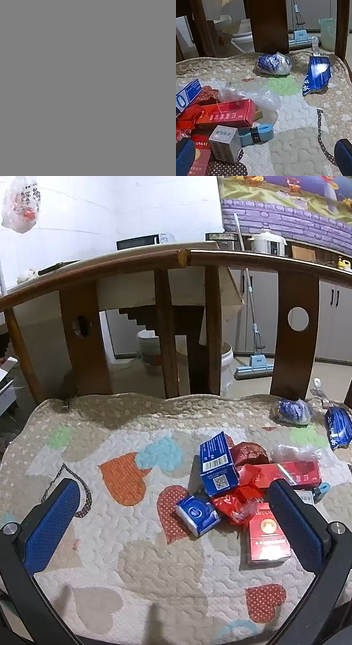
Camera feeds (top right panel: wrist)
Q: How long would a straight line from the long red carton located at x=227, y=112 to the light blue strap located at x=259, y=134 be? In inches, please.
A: 2.5 in
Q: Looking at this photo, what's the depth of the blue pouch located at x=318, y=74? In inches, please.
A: 14.8 in
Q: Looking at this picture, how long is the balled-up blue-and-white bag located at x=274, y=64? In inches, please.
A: 3.5 in
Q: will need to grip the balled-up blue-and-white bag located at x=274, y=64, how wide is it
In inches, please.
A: 2.2 in
